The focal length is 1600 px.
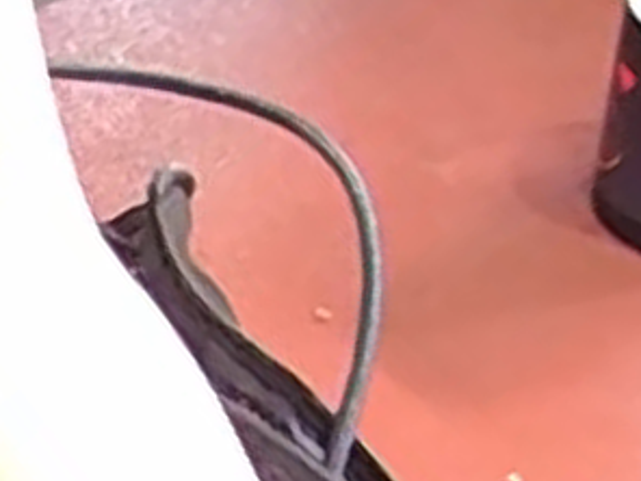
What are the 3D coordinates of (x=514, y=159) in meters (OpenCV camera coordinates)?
(0.083, -0.035, 0.688)

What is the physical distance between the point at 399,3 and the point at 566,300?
0.256 meters

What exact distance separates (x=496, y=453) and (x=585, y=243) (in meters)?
0.134

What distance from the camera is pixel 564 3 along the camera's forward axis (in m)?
0.828

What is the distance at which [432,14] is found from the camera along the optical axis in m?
0.811

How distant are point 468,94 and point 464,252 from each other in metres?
0.126

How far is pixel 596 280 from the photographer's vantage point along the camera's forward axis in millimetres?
625

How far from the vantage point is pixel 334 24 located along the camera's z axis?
0.787 m

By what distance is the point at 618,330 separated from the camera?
597 mm

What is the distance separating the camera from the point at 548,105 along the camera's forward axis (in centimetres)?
72.0

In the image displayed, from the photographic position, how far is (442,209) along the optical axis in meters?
0.654

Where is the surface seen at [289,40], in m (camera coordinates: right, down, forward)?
(-0.015, -0.096, 0.763)

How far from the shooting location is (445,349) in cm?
57.9

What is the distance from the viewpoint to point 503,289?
61.3cm

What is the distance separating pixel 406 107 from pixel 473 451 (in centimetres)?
21.8

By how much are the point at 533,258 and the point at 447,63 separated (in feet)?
0.527

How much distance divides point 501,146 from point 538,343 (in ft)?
0.429

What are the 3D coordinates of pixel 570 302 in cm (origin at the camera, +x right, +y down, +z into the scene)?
(9.5, 2.3, 61.1)
